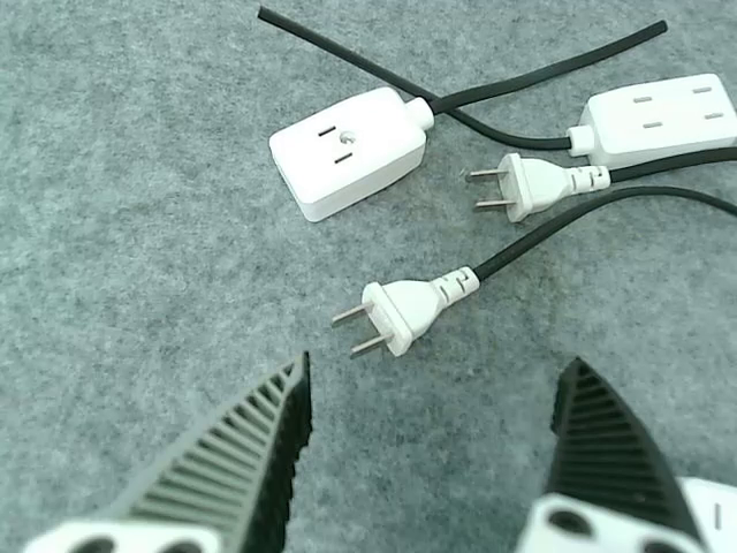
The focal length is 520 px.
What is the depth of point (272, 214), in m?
0.164
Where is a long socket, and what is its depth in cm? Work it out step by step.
Position in the image: (662, 115)
Opposite edges: (643, 84), (658, 158)
Size in pixels = sqrt((658 - 643)^2 + (158 - 84)^2) = 76 px
Actual size ≈ 2.5 cm
Depth = focal length * actual size / size in pixels = 520 * 2.5 / 76 = 17.1 cm
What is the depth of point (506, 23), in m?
0.196
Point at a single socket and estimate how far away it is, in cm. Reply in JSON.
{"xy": [346, 150], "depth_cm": 15.7}
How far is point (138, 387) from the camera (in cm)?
14.7
